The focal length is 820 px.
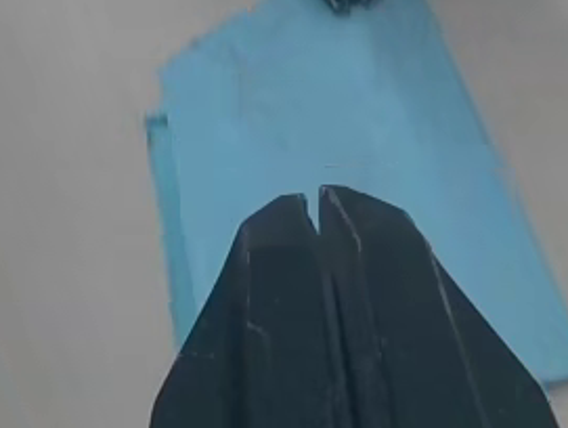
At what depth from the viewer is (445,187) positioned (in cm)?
17.9

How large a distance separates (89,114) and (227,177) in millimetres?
37

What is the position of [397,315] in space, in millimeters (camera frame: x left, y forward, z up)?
(-9, 70, -8)

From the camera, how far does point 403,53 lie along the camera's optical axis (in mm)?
198

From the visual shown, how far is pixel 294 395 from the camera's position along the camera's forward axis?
0.07 metres

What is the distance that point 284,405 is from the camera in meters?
0.06

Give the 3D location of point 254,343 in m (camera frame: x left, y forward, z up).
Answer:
(0.002, 0.067, -0.010)

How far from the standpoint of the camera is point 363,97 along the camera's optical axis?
0.626 ft

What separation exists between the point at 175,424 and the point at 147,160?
123 mm

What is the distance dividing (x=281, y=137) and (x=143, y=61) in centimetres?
4.0

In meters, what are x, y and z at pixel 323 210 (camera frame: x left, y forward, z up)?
(-0.004, 0.087, 0.000)

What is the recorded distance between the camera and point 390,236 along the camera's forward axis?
80 millimetres

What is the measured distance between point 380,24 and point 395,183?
0.05 metres

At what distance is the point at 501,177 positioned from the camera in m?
0.18

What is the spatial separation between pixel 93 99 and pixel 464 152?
0.09 m

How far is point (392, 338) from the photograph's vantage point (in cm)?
6.8

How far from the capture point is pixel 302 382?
0.07 meters

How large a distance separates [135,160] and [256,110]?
0.099 ft
